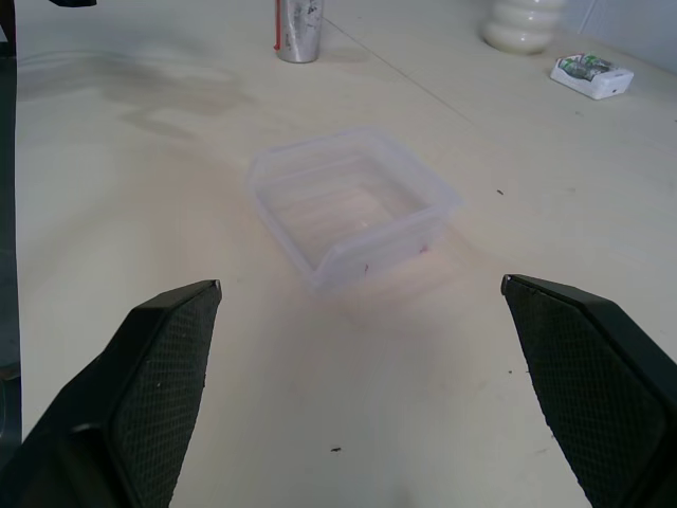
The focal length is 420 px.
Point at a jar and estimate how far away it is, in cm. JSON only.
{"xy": [520, 25], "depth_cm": 55.4}
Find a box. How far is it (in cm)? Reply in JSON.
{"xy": [354, 206], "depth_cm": 31.4}
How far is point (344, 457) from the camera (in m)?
0.179
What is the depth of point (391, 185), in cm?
33.5
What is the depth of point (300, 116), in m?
0.401
